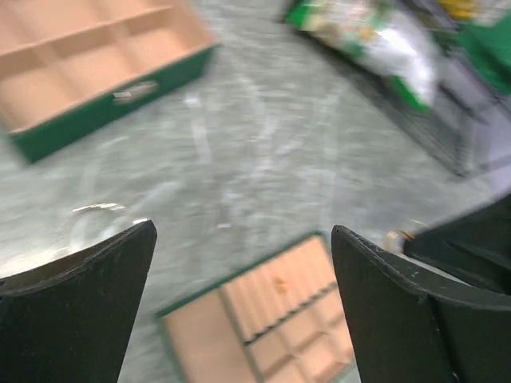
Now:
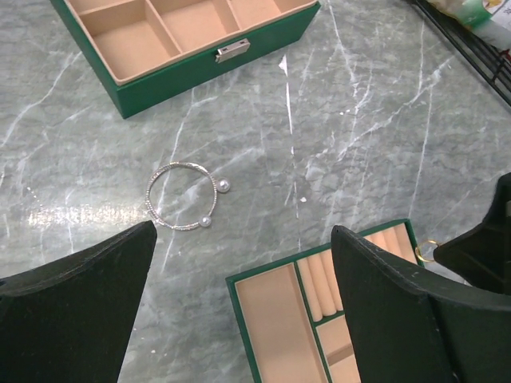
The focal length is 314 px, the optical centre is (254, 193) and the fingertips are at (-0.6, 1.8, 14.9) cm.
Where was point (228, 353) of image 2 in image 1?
out of view
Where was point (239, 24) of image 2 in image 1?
[143, 64]
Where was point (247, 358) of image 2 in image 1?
out of view
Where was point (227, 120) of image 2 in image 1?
[140, 158]
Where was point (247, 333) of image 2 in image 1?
[182, 366]
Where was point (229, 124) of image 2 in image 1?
[142, 162]
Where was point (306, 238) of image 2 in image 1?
[231, 261]
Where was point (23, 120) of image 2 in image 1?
out of view
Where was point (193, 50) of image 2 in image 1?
[93, 95]
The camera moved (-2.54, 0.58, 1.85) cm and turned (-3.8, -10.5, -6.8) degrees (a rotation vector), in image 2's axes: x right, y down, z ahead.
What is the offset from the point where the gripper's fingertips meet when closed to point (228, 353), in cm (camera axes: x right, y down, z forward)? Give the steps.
Same point in image 1: out of view, so can't triangulate
Depth by eye ~ 29.6 cm
Right of the camera = (x - centre x) * depth / focal length = (228 - 254) * 29.6 / 314 = -2.5 cm
Down from the camera = (y - centre y) * depth / focal length = (353 - 193) * 29.6 / 314 = 15.1 cm
From the fingertips = (right, down, depth) - fingertips = (-2.5, 15.1, 29.6) - (-0.6, 1.8, 14.9) = (-1.9, 13.3, 14.7) cm
Between the fingers? no
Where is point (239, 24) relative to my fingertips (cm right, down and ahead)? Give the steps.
Same point in image 1: (143, 64)
Lens distortion: small, but the parallax is too slight for a reliable depth
Depth by eye ~ 32.5 cm
Right of the camera ~ -1.5 cm
Down from the camera ~ -17.7 cm
From the fingertips = (right, down, depth) - fingertips = (-1.5, -17.7, 32.5) - (-0.6, 1.8, 14.9) = (-0.9, -19.5, 17.6) cm
Between the fingers? no
